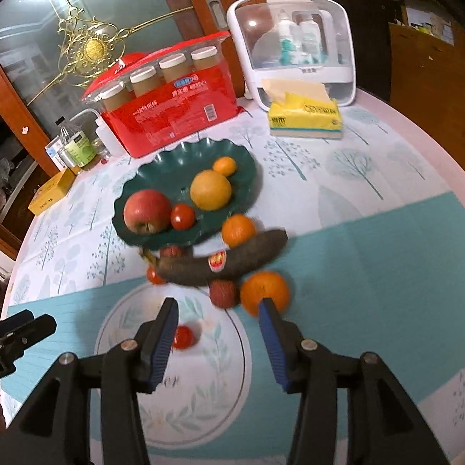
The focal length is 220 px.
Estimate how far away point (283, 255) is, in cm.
23.7
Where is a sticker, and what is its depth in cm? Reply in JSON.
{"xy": [218, 260], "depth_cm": 21.8}
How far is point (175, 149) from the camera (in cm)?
39.0
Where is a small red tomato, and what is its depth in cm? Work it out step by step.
Location: (182, 214)
Opposite edges: (183, 203), (183, 229)
Span in the image = 229 - 203 = 26 px
True span ~ 3.5 cm
Distance = focal length * true span / span in the image = 220 * 3.5 / 26 = 29.6 cm
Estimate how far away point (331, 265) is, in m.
0.21
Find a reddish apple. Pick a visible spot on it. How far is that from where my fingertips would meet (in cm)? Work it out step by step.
Where the fingertips would meet: at (219, 306), depth ~ 12.9 cm
Reddish apple: at (146, 209), depth ~ 26.2 cm
Ahead = object depth - fingertip depth = 26.2 - 12.9 = 13.3 cm
Right of the fingertips ~ -9.1 cm
Down from the fingertips ~ -8.3 cm
Total distance = sqrt(ahead**2 + right**2 + down**2) = sqrt(13.3**2 + (-9.1)**2 + (-8.3)**2) = 18.1 cm
